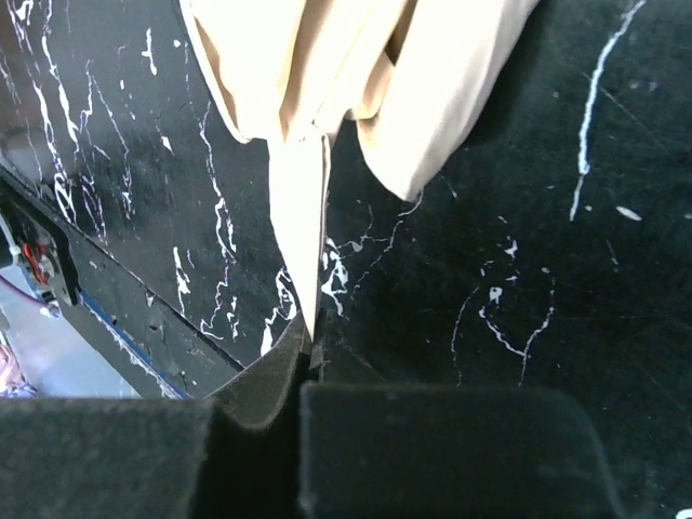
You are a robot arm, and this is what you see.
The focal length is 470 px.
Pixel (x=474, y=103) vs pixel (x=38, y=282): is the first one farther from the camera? no
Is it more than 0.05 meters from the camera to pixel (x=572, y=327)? yes
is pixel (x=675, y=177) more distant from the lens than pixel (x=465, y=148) no
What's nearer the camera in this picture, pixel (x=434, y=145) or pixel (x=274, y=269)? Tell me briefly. Pixel (x=434, y=145) sits closer.
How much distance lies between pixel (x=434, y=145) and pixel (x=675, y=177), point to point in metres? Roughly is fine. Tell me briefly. Just about 0.04 meters.
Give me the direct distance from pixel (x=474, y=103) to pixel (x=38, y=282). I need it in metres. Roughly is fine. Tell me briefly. Around 0.46 meters, point to point.
